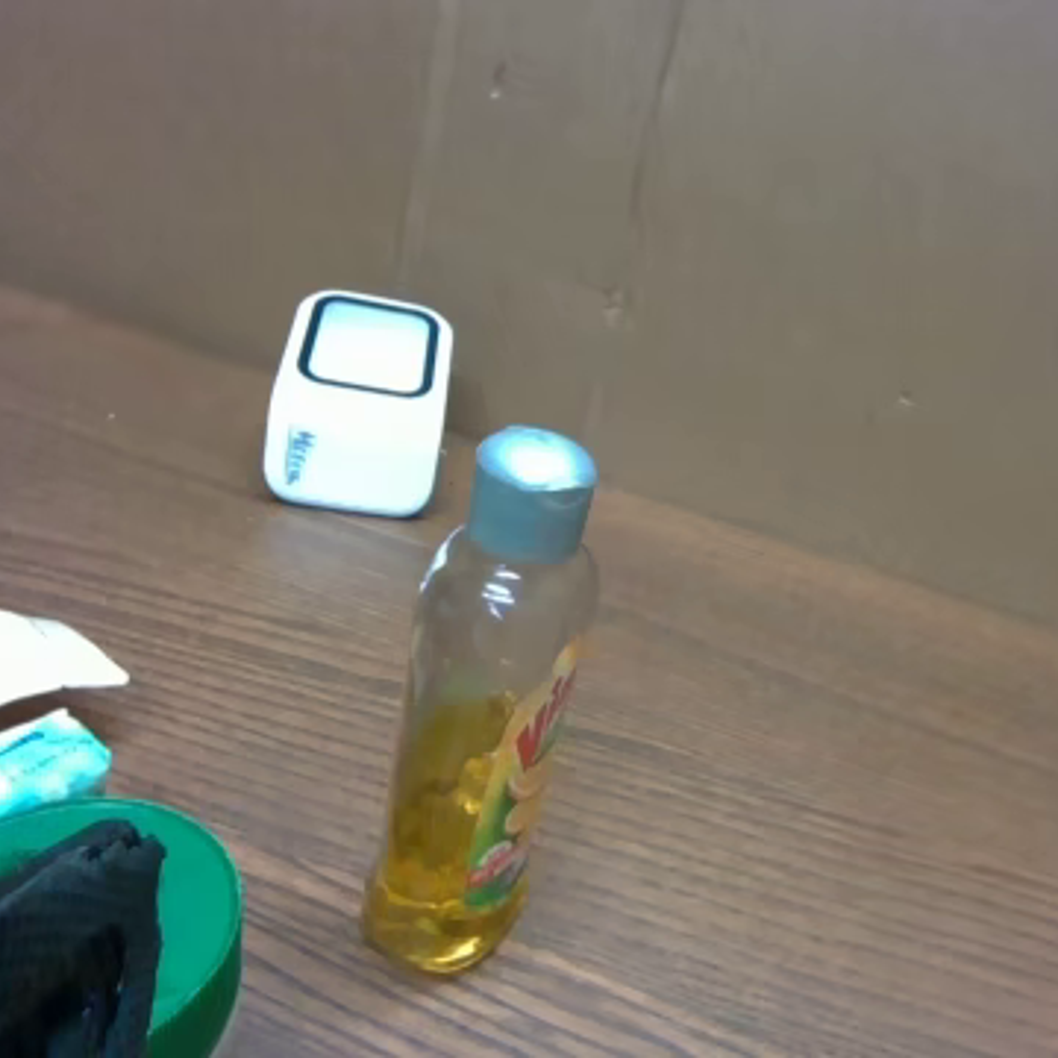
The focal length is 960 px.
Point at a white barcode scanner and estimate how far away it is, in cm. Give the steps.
Pixel: (360, 392)
Endpoints: (274, 391), (443, 415)
Size in the image = √((443 − 274)² + (415 − 391)²) = 171 px
Physical size ≈ 8.7 cm
Distance from the camera = focal length × physical size ÷ size in the image = 960 × 8.7 ÷ 171 = 48.8 cm
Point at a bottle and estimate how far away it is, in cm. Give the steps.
Pixel: (509, 586)
Endpoints: (407, 681), (559, 718)
Size in the image = √((559 − 407)² + (718 − 681)²) = 156 px
Physical size ≈ 4.1 cm
Distance from the camera = focal length × physical size ÷ size in the image = 960 × 4.1 ÷ 156 = 25.2 cm
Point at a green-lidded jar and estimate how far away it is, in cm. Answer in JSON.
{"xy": [204, 900], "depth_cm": 19.3}
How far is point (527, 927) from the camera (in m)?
0.31
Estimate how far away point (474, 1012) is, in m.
0.28
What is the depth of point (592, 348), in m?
0.62
